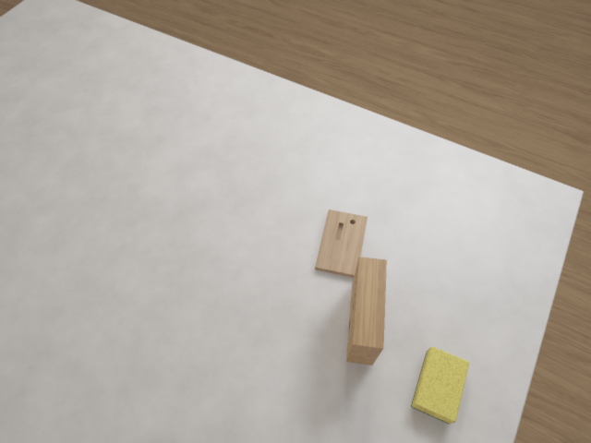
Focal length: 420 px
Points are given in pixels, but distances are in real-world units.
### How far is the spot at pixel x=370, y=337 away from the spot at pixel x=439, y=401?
~5.7 inches

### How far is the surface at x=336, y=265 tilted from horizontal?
~0°

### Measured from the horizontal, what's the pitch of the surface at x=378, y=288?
~0°

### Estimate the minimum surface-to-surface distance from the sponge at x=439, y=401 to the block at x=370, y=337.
~2.7 inches

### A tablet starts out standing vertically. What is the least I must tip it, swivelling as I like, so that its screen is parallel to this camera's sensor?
~60°

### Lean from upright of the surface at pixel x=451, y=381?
~90°

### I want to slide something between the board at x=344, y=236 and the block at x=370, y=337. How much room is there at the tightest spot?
~0.4 inches

